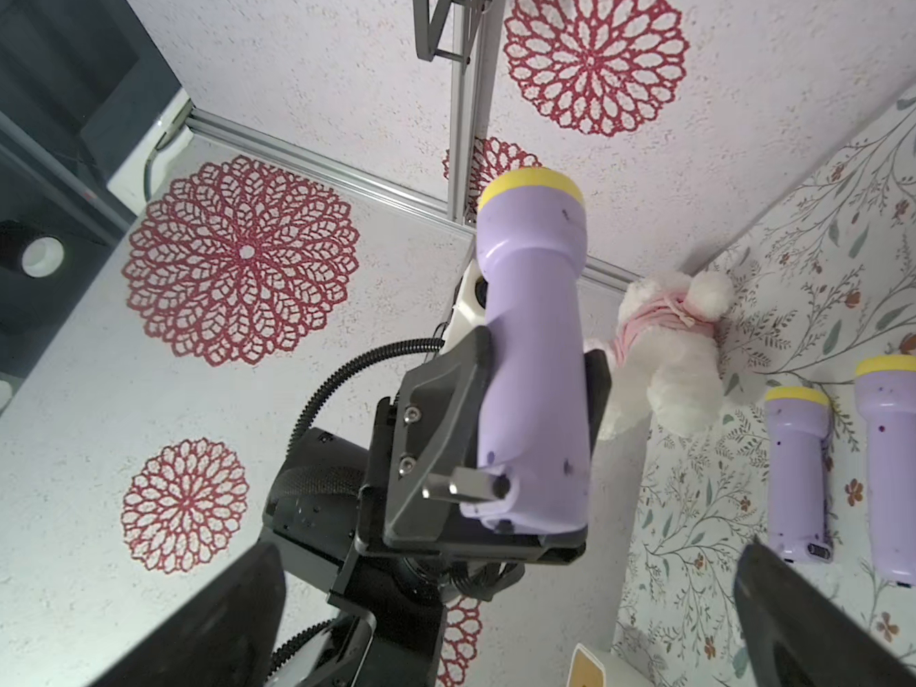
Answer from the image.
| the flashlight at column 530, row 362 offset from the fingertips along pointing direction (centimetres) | 6.2 |
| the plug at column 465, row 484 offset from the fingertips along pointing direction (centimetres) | 3.4 |
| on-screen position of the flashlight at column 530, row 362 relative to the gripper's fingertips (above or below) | above |
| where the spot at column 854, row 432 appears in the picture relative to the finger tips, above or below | above |
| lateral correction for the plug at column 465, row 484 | left |
